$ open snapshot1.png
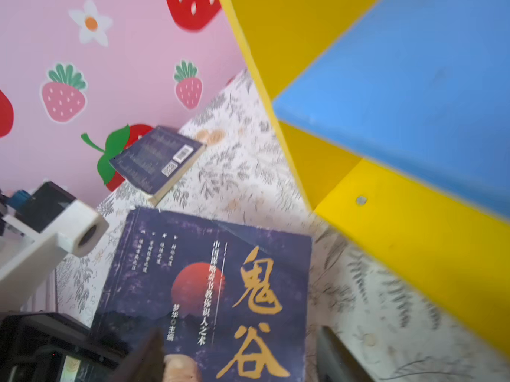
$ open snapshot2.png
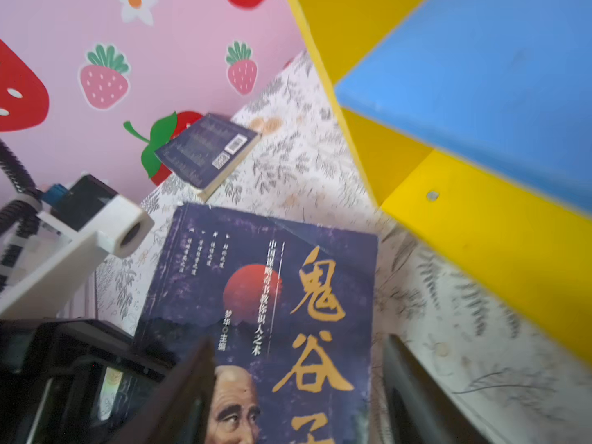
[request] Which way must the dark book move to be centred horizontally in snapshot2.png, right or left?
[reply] right
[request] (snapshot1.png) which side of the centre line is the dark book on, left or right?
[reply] left
